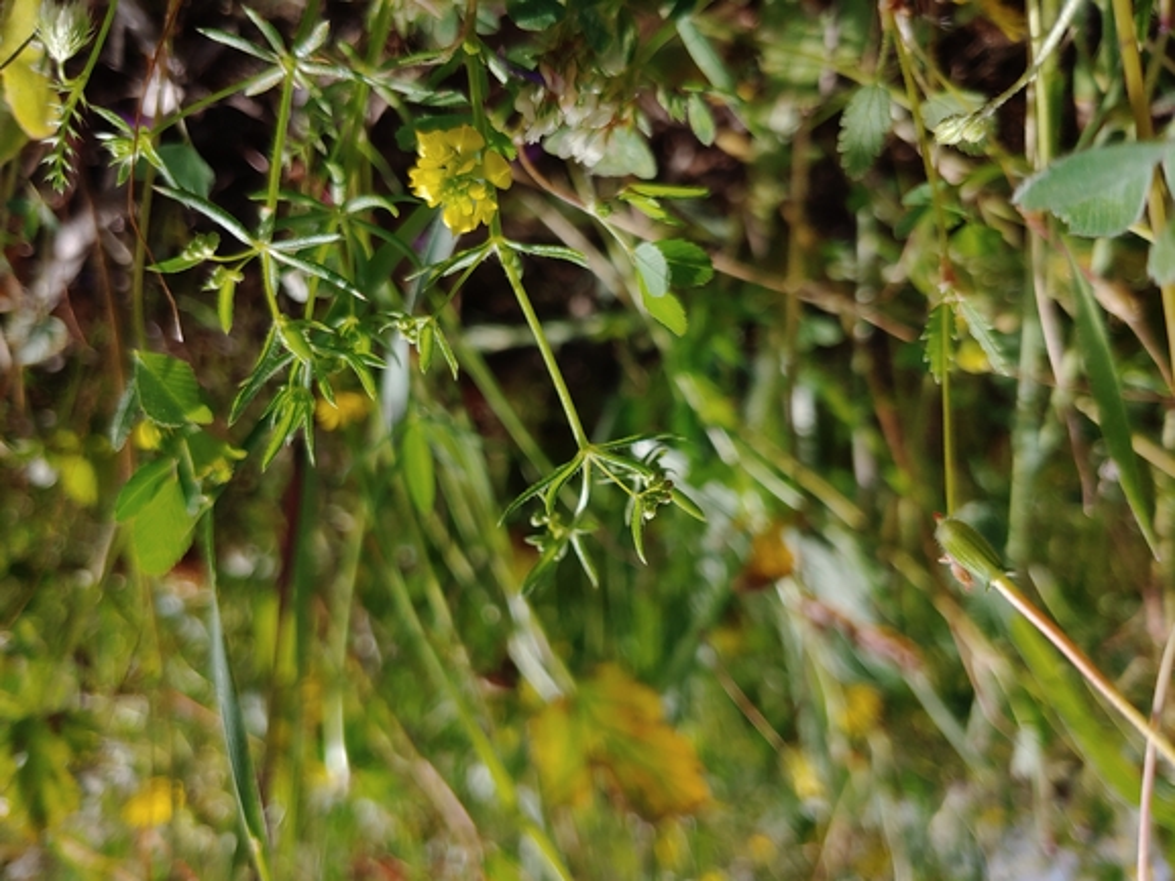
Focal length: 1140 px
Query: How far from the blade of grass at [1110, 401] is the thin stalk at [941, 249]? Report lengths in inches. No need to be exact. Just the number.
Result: 1
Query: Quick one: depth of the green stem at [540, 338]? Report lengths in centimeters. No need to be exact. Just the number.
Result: 11
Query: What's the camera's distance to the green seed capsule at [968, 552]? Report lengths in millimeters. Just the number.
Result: 125
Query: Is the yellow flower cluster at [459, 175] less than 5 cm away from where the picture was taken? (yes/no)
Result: no
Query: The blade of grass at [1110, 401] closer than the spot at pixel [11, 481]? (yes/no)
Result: yes
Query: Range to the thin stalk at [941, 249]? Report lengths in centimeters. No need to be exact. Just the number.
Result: 13
